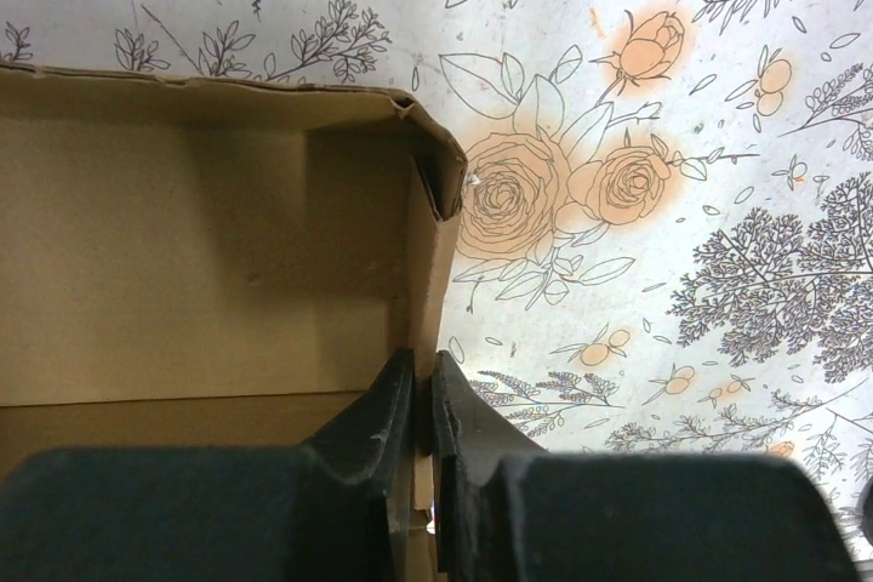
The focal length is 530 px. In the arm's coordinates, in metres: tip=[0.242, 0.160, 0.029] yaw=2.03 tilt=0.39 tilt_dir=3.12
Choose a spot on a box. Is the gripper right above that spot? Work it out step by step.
Box: pixel (183, 233)
Where the gripper would land: (422, 361)
Offset right in the image ≈ -0.063 m
Offset up in the image ≈ 0.032 m
Image right, in the arm's axes = (cos(yaw), sin(yaw)) = (cos(2.03), sin(2.03)) = (-0.443, 0.896)
Image up, in the arm's axes = (-sin(yaw), cos(yaw)) = (-0.896, -0.443)
Move = offset right × image right + offset up × image up = -0.063 × (-0.443, 0.896) + 0.032 × (-0.896, -0.443) = (-0.001, -0.071) m
New position = tip + move = (0.242, 0.160) + (-0.001, -0.071) = (0.241, 0.089) m
Distance to move = √((-0.001)² + (-0.071)²) = 0.071 m
Lined up (within 0.02 m)? 0.071 ≥ 0.02, so no
